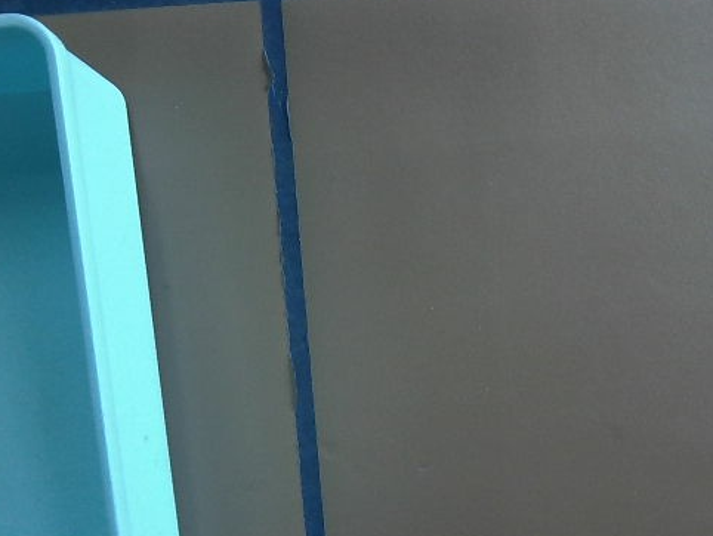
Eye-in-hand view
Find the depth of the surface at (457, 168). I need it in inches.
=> 13.3
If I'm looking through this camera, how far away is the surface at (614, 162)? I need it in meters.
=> 0.339
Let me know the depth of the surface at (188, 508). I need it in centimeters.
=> 35.8
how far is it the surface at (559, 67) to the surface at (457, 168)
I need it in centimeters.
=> 7.0
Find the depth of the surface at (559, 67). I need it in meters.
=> 0.331
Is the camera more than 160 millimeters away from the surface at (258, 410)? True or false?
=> true
